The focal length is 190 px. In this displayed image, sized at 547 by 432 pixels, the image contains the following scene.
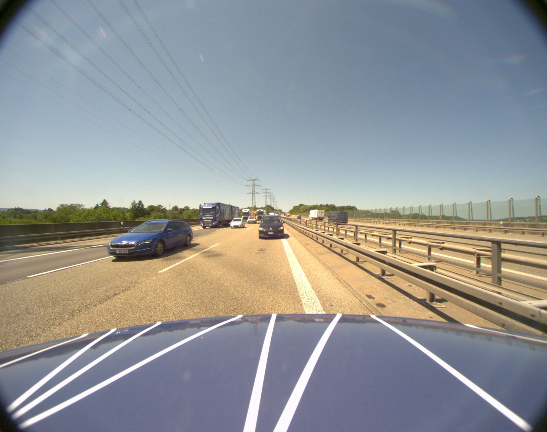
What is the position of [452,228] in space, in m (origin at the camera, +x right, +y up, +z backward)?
(23.77, -1.35, -25.61)

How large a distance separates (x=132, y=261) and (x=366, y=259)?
27.7 feet

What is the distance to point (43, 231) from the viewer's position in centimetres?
1394

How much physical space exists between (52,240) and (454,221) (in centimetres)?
4202

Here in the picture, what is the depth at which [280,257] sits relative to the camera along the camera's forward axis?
297 inches

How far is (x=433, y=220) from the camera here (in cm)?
2887

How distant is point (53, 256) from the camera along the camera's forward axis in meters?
9.43

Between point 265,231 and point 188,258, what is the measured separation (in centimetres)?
550

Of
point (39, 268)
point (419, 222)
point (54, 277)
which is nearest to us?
point (54, 277)

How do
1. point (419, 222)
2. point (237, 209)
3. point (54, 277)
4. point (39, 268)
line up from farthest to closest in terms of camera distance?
point (237, 209) → point (419, 222) → point (39, 268) → point (54, 277)

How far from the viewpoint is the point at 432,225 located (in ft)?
94.6

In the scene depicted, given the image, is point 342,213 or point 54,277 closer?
point 54,277

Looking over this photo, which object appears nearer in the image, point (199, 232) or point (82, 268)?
point (82, 268)

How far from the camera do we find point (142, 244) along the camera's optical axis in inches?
286

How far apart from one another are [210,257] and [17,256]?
10469mm

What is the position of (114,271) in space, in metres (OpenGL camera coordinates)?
(-5.28, -1.76, -6.33)

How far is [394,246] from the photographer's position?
9.92 meters

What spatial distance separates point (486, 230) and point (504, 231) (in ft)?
5.06

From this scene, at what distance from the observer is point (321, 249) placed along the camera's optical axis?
28.3 feet

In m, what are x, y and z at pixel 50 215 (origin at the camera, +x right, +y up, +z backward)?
(-92.80, 1.14, -79.69)

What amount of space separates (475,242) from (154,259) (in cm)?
1853

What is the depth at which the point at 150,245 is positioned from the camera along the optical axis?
7.40m

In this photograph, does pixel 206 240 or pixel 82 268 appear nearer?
pixel 82 268
